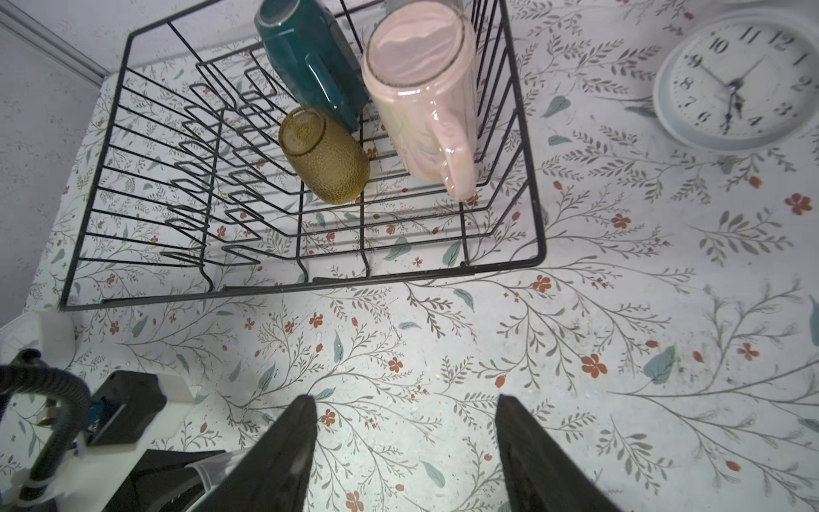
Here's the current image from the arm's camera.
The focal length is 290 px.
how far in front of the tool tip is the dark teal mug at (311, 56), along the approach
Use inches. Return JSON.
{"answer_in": 10.0}
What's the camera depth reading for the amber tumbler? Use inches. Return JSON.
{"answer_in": 10.6}
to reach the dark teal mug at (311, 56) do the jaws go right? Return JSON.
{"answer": false}
